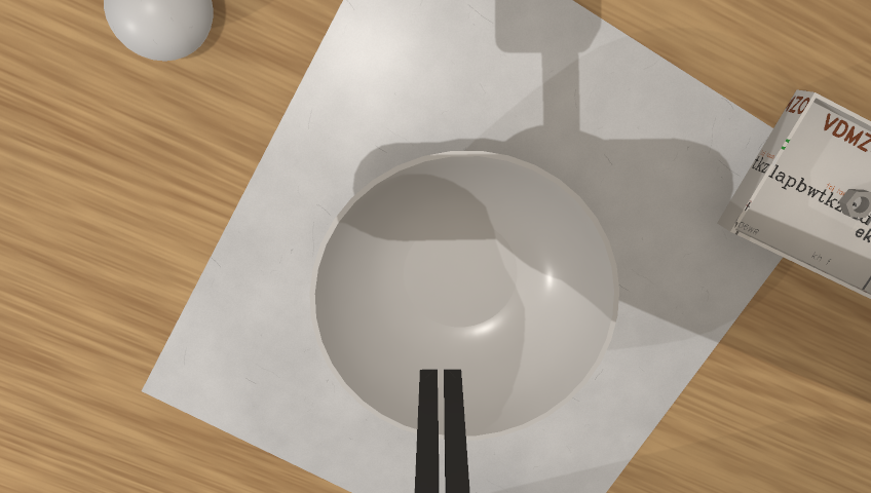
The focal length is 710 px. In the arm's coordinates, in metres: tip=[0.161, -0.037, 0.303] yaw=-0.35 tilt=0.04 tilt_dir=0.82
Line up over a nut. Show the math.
Nut: pixel (849, 200)
Going straight down, the gripper lands at: (430, 163)
Offset right in the picture ~ 0.258 m
Offset up in the picture ~ -0.035 m
Picture right, in the arm's axes = (cos(yaw), sin(yaw)) = (cos(-0.35), sin(-0.35)) = (0.939, -0.343)
Picture up, in the arm's axes = (-sin(yaw), cos(yaw)) = (0.343, 0.939)
Move = offset right * picture right + offset up * picture up = 0.258 * (0.939, -0.343) + (-0.035) * (0.343, 0.939) = (0.230, -0.121) m
New position = tip + move = (0.161, -0.037) + (0.230, -0.121) = (0.391, -0.158) m
Distance to move = sqrt(0.230**2 + (-0.121)**2) = 0.260 m
Lined up already (within 0.02 m)? 0.260 >= 0.02, so no
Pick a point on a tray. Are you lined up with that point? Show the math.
Tray: pixel (809, 191)
Going straight down, the gripper lands at: (430, 163)
Offset right in the picture ~ 0.237 m
Offset up in the picture ~ -0.030 m
Picture right, in the arm's axes = (cos(yaw), sin(yaw)) = (cos(-0.35), sin(-0.35)) = (0.939, -0.343)
Picture up, in the arm's axes = (-sin(yaw), cos(yaw)) = (0.343, 0.939)
Move = offset right * picture right + offset up * picture up = 0.237 * (0.939, -0.343) + (-0.030) * (0.343, 0.939) = (0.212, -0.109) m
New position = tip + move = (0.161, -0.037) + (0.212, -0.109) = (0.373, -0.146) m
Distance to move = sqrt(0.212**2 + (-0.109)**2) = 0.238 m
Lined up (within 0.02 m)? 0.238 >= 0.02, so no
